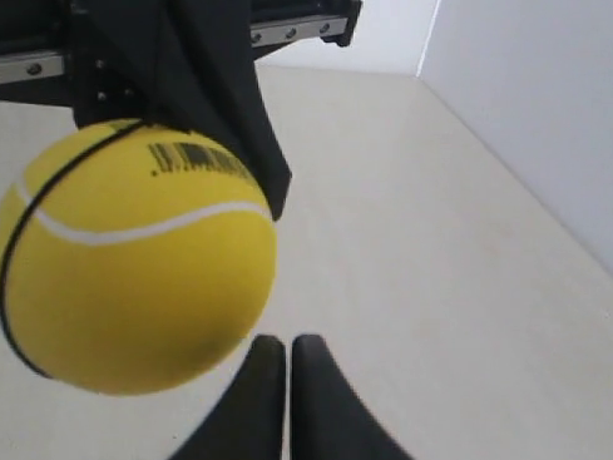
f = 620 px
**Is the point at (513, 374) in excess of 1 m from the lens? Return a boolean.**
False

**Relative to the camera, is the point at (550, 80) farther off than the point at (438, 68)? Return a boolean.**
False

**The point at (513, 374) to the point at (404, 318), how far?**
Roughly 0.078 m

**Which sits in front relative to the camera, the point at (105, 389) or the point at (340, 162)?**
The point at (105, 389)

